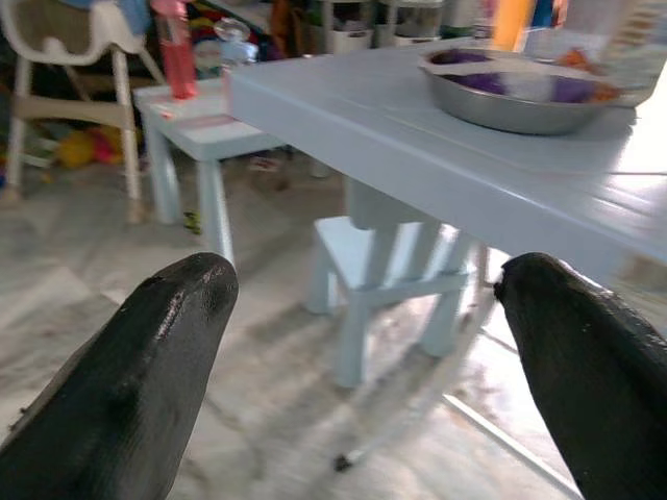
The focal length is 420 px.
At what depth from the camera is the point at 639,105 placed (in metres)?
0.383

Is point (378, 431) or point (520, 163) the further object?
point (378, 431)

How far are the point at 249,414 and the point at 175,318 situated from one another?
3.118 feet

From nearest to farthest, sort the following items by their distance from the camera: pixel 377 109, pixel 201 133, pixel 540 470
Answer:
1. pixel 377 109
2. pixel 540 470
3. pixel 201 133

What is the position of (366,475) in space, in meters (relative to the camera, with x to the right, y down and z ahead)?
(0.064, 0.462, 0.844)

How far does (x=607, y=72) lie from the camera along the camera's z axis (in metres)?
0.388

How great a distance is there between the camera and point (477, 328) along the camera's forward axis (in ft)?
2.588

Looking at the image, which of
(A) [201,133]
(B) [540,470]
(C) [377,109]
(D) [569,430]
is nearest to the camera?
(D) [569,430]

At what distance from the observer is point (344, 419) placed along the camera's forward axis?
0.932m

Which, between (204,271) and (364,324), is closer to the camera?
(204,271)

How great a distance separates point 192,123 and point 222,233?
11.36 inches

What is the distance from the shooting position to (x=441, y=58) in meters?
0.382

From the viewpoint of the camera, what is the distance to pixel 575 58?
38.7 centimetres

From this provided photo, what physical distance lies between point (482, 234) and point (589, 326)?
219 mm

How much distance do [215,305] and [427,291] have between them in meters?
0.827

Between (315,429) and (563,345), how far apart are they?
92.2 centimetres

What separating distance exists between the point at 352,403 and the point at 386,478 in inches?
6.73

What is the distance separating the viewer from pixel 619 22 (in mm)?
380

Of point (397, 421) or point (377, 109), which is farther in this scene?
point (397, 421)

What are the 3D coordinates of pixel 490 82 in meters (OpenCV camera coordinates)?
(0.127, -0.131, 0.345)

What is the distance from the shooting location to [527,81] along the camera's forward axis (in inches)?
13.37

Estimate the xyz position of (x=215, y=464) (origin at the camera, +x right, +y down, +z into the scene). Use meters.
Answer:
(-0.239, 0.442, 0.849)

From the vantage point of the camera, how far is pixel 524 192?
0.840ft
